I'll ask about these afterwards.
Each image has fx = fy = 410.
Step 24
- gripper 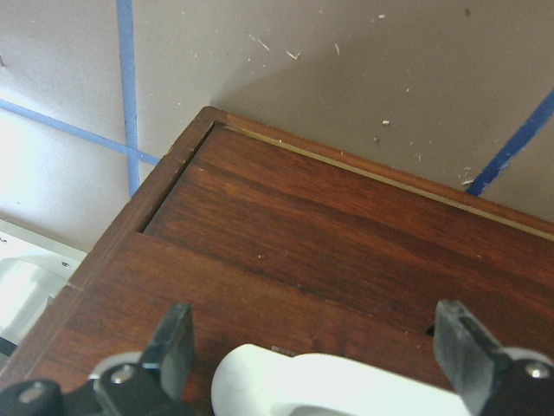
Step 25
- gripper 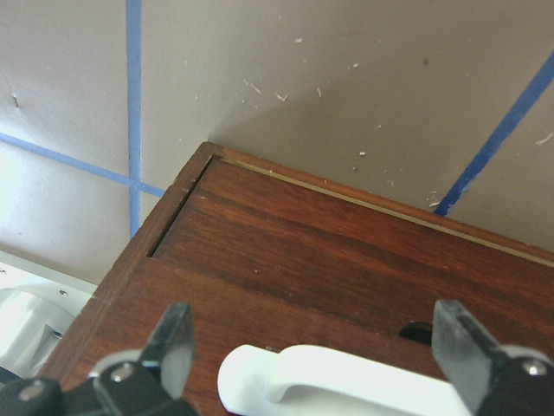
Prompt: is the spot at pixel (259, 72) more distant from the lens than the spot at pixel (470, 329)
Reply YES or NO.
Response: YES

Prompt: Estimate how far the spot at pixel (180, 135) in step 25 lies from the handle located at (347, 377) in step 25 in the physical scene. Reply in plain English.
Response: Roughly 21.2 centimeters.

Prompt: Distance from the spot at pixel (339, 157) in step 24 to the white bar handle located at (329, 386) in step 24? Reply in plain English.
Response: About 13.8 centimeters apart.

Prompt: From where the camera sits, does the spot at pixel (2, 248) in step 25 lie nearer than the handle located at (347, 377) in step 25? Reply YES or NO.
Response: NO

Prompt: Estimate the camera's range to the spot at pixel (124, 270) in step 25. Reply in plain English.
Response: About 21.0 centimeters.

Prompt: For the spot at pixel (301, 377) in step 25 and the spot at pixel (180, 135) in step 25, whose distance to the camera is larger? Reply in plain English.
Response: The spot at pixel (180, 135) in step 25 lies farther out.

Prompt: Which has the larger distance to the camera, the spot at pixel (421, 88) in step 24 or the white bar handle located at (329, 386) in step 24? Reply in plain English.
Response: The farther one is the spot at pixel (421, 88) in step 24.

